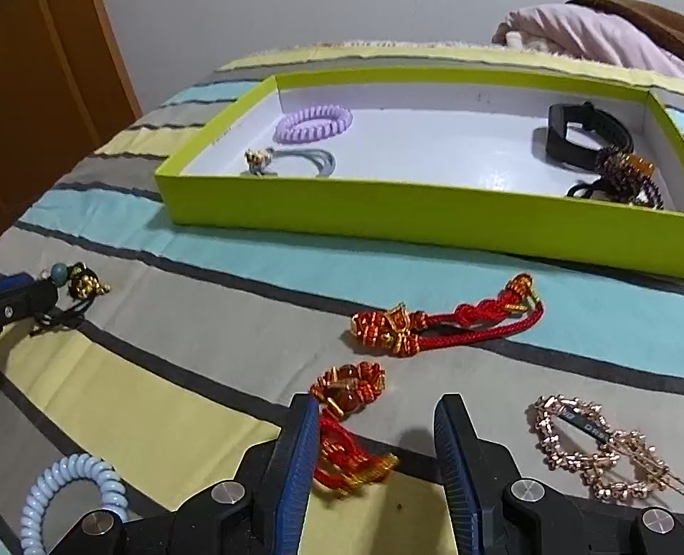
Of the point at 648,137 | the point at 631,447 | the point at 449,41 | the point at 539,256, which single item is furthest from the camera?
the point at 449,41

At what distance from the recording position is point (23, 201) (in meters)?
1.125

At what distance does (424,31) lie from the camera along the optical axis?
118.7 cm

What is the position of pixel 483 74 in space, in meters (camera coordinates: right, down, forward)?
(0.094, -0.140, 0.266)

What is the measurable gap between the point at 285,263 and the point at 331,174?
0.070 meters

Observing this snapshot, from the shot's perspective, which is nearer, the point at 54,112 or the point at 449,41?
the point at 54,112

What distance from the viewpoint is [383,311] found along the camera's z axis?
172 millimetres

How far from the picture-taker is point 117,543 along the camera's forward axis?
6.2cm

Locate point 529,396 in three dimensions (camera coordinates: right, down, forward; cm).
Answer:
(6.2, 3.9, 13.4)

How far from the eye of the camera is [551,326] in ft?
0.496

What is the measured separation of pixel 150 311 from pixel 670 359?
0.226 m

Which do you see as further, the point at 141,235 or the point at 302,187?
the point at 141,235

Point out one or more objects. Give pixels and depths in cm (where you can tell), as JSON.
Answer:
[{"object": "green tray", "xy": [434, 218], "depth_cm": 17.9}, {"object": "purple spiral tie", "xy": [315, 121]}, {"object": "pale blue spiral tie", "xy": [72, 497]}, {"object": "rhinestone hair clip", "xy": [599, 447], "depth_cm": 11.4}, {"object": "red knotted ornament", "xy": [351, 447], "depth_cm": 12.6}, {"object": "black band", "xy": [577, 139]}]

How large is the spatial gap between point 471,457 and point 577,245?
11.5 cm

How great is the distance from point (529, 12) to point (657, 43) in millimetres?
226

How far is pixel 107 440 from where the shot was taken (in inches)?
5.88

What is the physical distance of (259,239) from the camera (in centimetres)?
22.0

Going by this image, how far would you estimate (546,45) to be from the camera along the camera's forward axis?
0.556 meters
